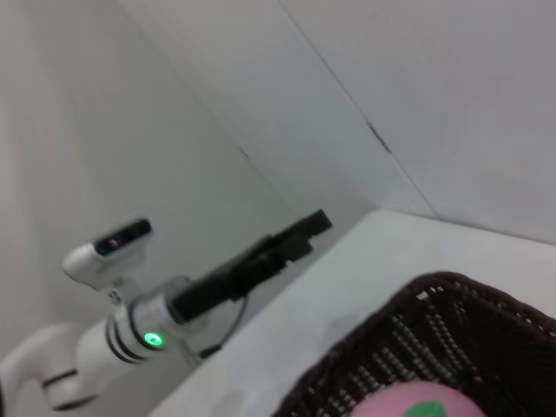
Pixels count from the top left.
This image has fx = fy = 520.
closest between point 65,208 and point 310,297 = point 310,297
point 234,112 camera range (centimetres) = 105.2
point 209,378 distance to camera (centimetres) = 74.1
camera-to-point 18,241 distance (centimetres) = 105.7
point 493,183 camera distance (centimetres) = 49.9
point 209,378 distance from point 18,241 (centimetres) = 55.6
